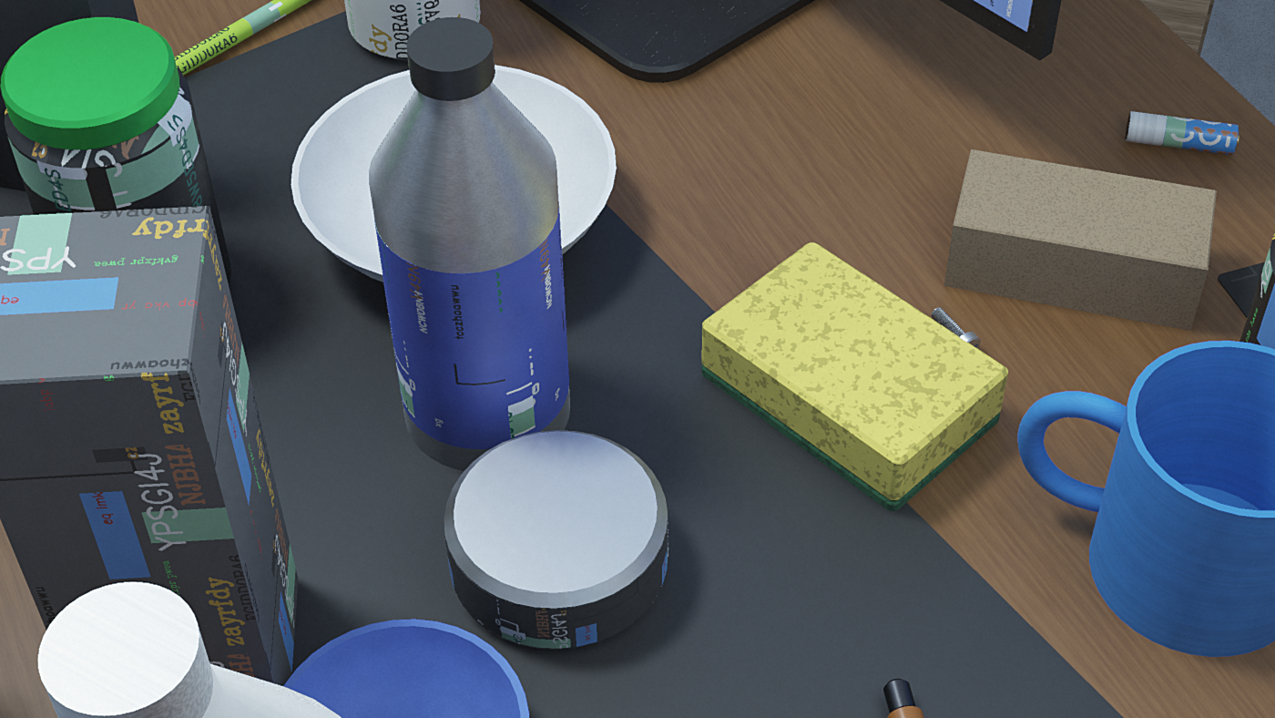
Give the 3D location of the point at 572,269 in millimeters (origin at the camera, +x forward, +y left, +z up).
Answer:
(872, 29, 40)

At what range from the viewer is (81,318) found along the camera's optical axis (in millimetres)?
578

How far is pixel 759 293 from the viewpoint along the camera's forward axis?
0.815 metres

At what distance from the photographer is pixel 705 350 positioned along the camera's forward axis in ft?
2.669

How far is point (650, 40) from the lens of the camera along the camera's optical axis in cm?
96.7

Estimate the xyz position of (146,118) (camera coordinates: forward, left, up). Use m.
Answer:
(0.763, 0.193, 0.094)

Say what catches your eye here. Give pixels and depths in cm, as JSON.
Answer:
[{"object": "battery", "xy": [1182, 133], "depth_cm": 91.3}, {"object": "bottle", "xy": [470, 253], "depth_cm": 70.2}]

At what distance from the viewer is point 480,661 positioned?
70.8cm

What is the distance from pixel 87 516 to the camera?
60.9 cm

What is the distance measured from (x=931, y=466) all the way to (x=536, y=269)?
18.1 centimetres

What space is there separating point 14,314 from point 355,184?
326 millimetres

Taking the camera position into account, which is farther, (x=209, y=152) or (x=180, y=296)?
(x=209, y=152)

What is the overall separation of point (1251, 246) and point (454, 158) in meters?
0.393

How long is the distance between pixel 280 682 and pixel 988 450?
30.1 centimetres

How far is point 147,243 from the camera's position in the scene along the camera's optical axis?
599 mm

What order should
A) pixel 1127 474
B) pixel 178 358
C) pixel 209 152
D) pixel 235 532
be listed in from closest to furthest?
pixel 178 358 → pixel 235 532 → pixel 1127 474 → pixel 209 152

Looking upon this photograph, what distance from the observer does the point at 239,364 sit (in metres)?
0.652

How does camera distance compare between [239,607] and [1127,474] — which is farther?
[1127,474]
